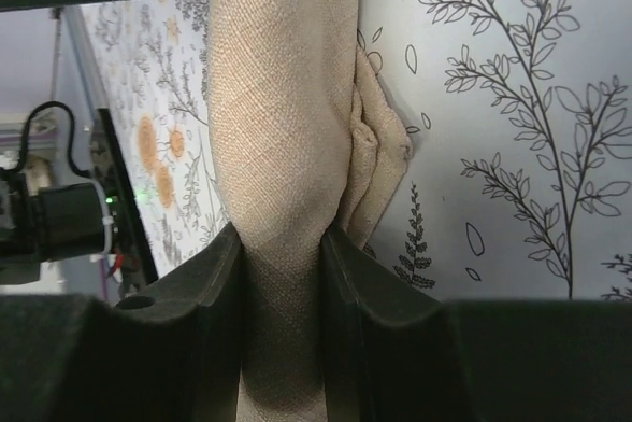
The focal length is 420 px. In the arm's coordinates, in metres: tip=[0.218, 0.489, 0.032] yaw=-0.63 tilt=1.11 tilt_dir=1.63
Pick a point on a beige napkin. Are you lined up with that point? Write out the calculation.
Beige napkin: pixel (311, 146)
Where the gripper would land if it went straight down: (316, 217)
Offset right in the image ~ 0.035 m
Offset up in the image ~ 0.029 m
Image right, in the arm's axes = (cos(yaw), sin(yaw)) = (cos(-0.63), sin(-0.63)) = (0.808, -0.589)
Image up, in the arm's axes = (-sin(yaw), cos(yaw)) = (0.589, 0.808)
Move = offset right * image right + offset up * image up = 0.035 * (0.808, -0.589) + 0.029 * (0.589, 0.808) = (0.045, 0.003) m
Target = tip + move = (0.218, 0.489) + (0.045, 0.003) = (0.263, 0.492) m
Length of the move = sqrt(0.045**2 + 0.003**2) = 0.045 m
Lined up (within 0.02 m)? 0.045 >= 0.02, so no
